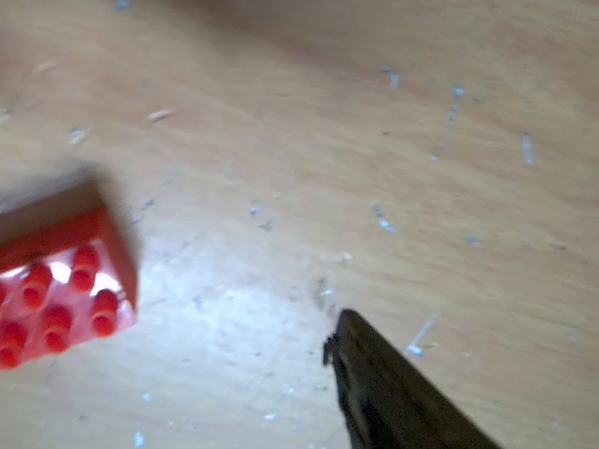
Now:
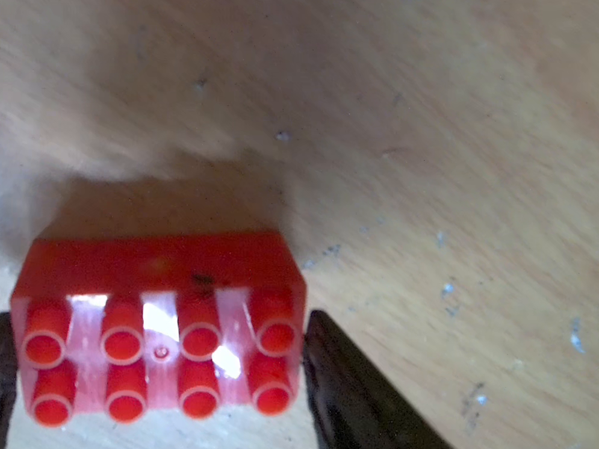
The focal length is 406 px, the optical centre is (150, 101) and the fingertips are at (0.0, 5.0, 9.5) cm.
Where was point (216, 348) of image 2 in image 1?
[43, 299]
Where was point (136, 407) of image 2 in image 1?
[10, 354]
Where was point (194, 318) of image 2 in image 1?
[25, 282]
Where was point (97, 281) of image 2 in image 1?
out of view
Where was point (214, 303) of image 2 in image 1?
[44, 269]
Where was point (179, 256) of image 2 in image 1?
[27, 245]
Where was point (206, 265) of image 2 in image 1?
[39, 241]
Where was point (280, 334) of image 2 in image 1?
[82, 278]
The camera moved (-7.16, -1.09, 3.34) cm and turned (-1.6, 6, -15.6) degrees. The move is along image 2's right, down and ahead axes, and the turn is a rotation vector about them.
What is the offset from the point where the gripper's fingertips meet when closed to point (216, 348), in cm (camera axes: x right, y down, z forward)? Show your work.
In image 1: (43, 299)
Lens distortion: small
Without the rotation = (43, 299) rotated by (1.6, -6, 15.6) degrees = (-52, 250)
Shift in x = -52 - 216 = -268 px
Pixels from centre = -52 - 150 = -202 px
Depth = (focal length * move right - pixels from centre * move ahead) / shift = (406 * (-7.16) - (-202) * 3.34) / (-268) = (-2906.96 - (-674.68)) / (-268) = -2232.28 / (-268) = 8.3 cm
Right of the camera: about 1.3 cm
Down from the camera: about 4.8 cm
From the fingertips = (right, down, depth) - fingertips = (1.3, 4.8, 8.3) - (0.0, 5.0, 9.5) = (1.3, -0.2, -1.2) cm
Is that point where the fingertips would close? yes
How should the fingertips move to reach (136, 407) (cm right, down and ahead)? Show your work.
In image 1: (10, 354)
Lens distortion: small
Without the rotation = (10, 354) rotated by (1.6, -6, 15.6) degrees = (-101, 297)
Shift in x = -101 - 136 = -237 px
Pixels from centre = -101 - 150 = -251 px
Depth = (focal length * move right - pixels from centre * move ahead) / shift = (406 * (-7.16) - (-251) * 3.34) / (-237) = (-2906.96 - (-838.34)) / (-237) = -2068.62 / (-237) = 8.7 cm
Right of the camera: about -0.3 cm
Down from the camera: about 6.2 cm
From the fingertips = (right, down, depth) - fingertips = (-0.3, 6.2, 8.7) - (0.0, 5.0, 9.5) = (-0.3, 1.2, -0.8) cm
Is that point where the fingertips would close? yes
